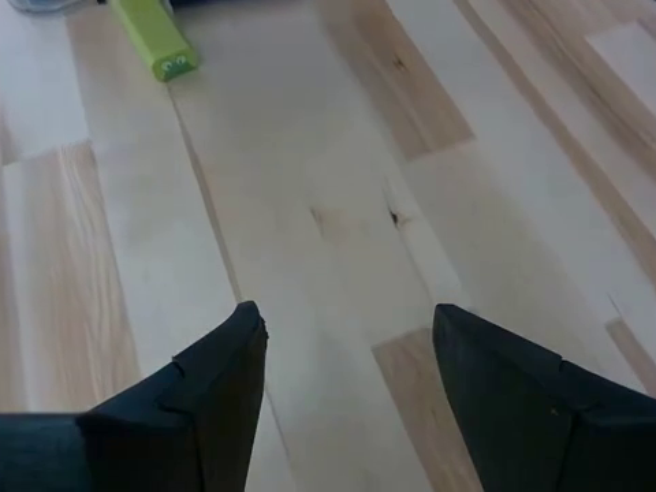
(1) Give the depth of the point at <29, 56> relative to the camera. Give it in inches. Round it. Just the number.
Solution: 9
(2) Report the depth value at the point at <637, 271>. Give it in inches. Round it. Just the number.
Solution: 7
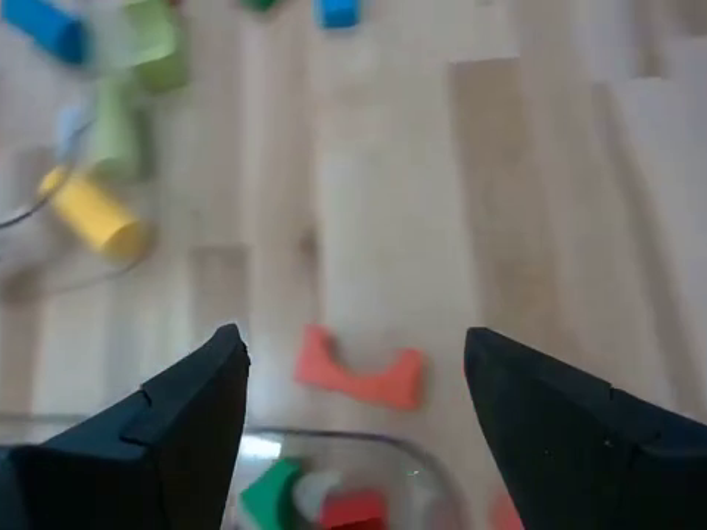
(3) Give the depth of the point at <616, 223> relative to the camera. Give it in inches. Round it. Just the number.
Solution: 11
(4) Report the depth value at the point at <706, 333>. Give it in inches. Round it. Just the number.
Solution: 11
